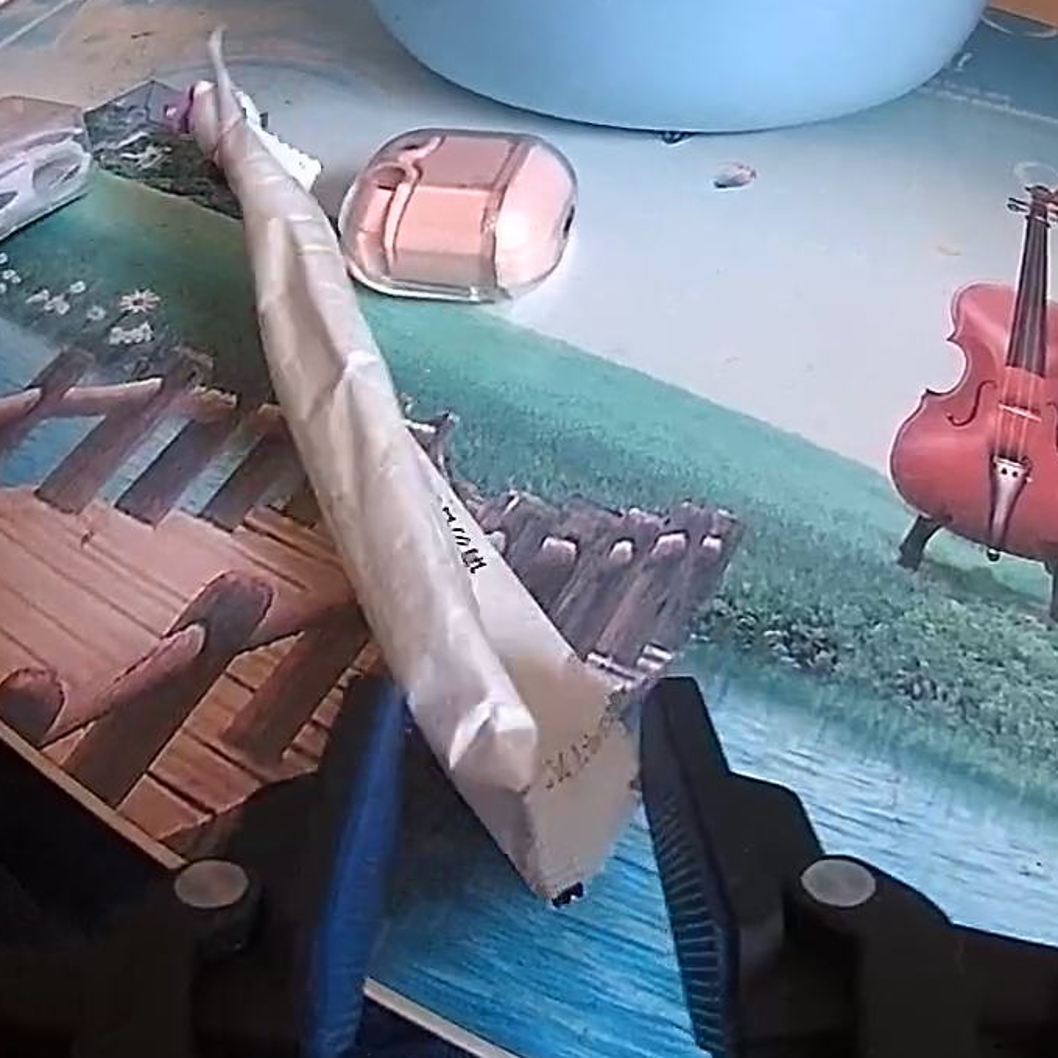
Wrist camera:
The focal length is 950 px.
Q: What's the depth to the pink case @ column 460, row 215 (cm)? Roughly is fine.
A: 19
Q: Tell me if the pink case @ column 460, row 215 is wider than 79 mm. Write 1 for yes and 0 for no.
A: 0
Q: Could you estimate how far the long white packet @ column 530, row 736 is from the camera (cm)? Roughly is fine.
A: 12
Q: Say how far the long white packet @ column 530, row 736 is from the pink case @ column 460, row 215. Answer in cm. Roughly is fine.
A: 11
